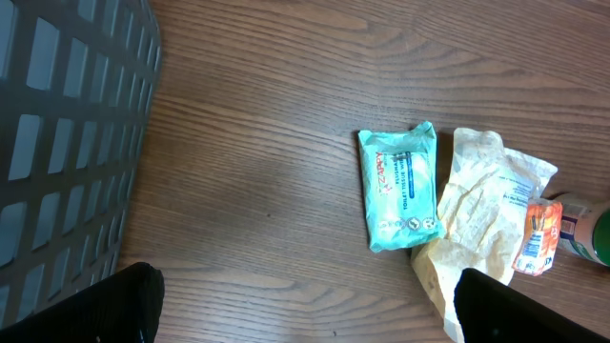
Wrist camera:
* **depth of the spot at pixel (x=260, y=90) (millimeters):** 311
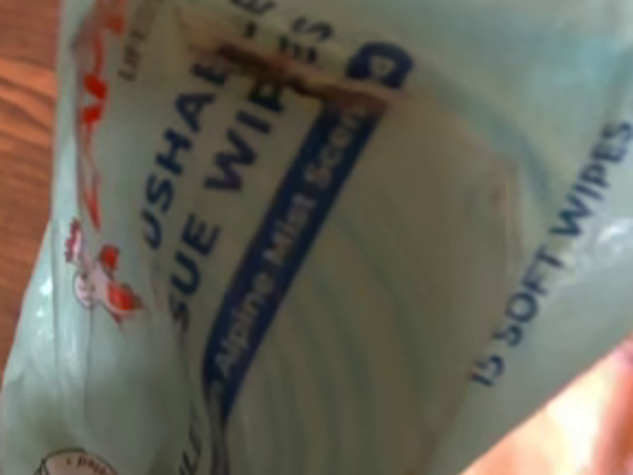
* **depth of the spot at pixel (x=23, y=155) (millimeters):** 216
